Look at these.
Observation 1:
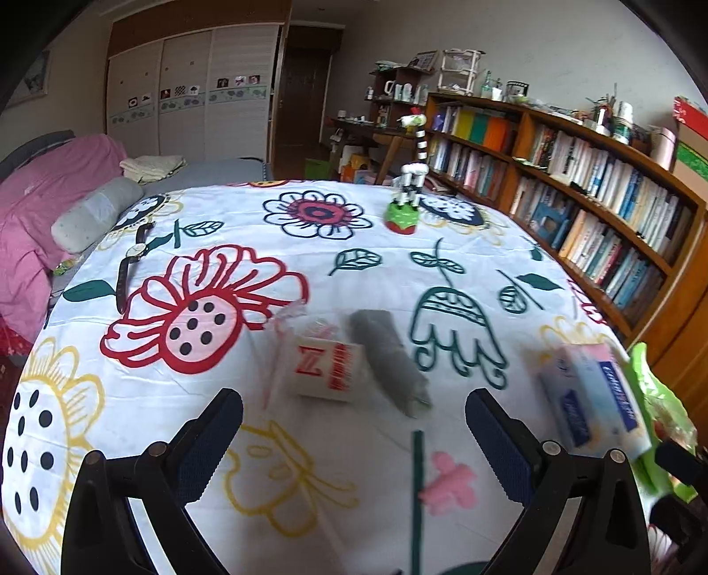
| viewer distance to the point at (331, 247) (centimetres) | 30.3 |
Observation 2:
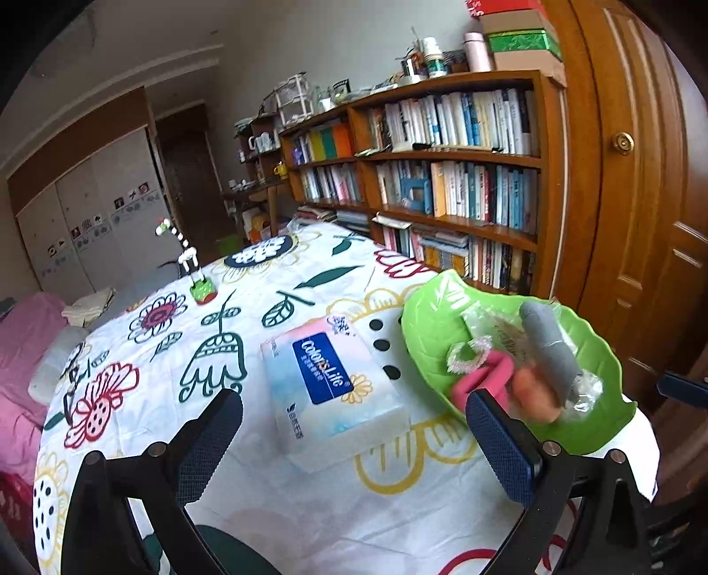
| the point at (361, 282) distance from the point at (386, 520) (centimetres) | 30.9 |
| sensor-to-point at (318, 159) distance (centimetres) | 147.5 |
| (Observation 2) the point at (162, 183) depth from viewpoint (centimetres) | 253.4 |
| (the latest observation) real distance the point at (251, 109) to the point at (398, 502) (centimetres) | 328.8 |
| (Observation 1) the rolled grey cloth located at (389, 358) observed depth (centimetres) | 18.2 |
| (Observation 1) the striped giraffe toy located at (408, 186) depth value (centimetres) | 32.3 |
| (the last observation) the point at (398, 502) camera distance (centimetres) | 15.8 |
